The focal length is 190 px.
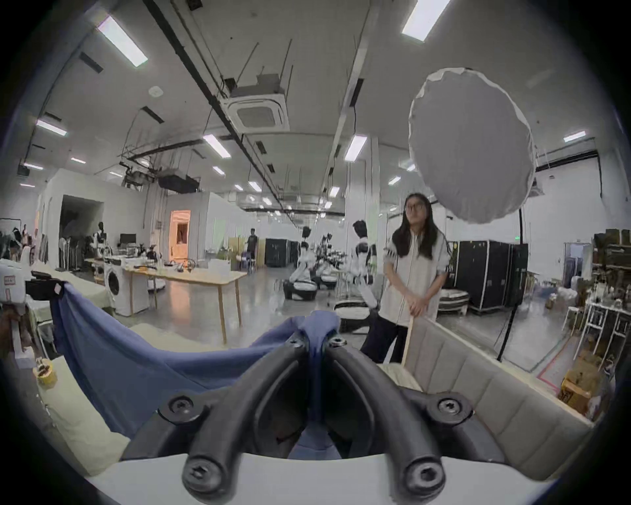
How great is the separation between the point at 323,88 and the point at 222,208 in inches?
227.19

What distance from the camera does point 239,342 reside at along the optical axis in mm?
1921

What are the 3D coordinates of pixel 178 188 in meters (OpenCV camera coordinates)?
(-5.301, -2.481, 5.641)

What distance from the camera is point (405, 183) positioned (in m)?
6.878

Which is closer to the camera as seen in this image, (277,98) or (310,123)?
(277,98)

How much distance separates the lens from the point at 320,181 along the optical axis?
7954 millimetres

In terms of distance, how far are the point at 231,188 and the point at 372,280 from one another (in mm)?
7359

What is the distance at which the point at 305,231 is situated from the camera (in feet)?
13.078

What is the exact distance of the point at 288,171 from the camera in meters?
8.014

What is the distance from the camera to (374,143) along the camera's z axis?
5.611 metres

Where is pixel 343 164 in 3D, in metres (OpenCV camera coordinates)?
(1.045, -3.349, 6.518)

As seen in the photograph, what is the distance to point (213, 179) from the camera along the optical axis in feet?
22.278

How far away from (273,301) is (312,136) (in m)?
5.612

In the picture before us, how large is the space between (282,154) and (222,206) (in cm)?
328.4

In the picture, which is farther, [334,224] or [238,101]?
[334,224]

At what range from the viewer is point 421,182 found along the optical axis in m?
6.891

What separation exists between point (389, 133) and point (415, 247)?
19.466 ft

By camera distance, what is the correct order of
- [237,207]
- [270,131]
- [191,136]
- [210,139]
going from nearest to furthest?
[270,131] → [210,139] → [191,136] → [237,207]

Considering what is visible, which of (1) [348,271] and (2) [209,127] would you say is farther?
(2) [209,127]

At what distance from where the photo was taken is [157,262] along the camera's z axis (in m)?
3.008

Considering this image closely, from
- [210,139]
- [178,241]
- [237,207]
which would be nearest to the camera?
[210,139]

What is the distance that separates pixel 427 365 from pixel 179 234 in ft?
26.820

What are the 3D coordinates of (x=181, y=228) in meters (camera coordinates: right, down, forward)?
(-5.374, -0.981, 6.161)
